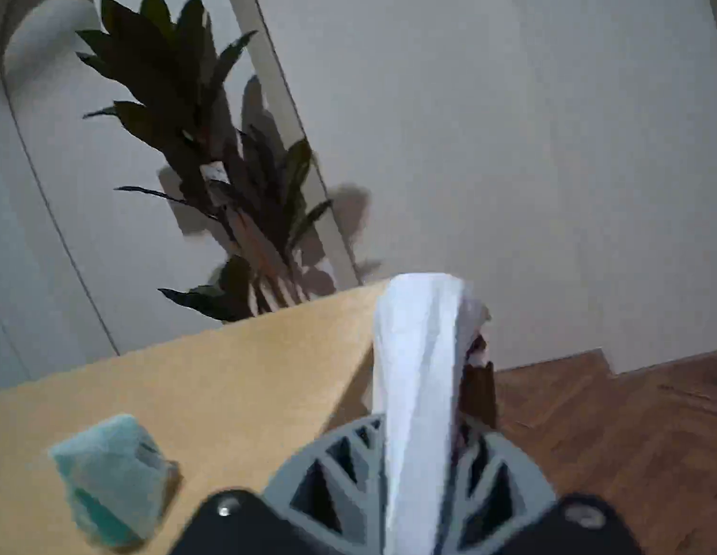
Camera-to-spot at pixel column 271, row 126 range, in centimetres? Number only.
146
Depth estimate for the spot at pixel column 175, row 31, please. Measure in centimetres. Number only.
120
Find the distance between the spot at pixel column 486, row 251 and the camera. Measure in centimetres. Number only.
158
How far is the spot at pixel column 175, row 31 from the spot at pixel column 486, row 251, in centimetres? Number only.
116
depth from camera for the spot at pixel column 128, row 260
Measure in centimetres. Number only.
203
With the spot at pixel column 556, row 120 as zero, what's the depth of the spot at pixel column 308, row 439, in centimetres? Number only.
-99
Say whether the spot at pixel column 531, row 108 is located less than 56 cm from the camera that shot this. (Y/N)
N.
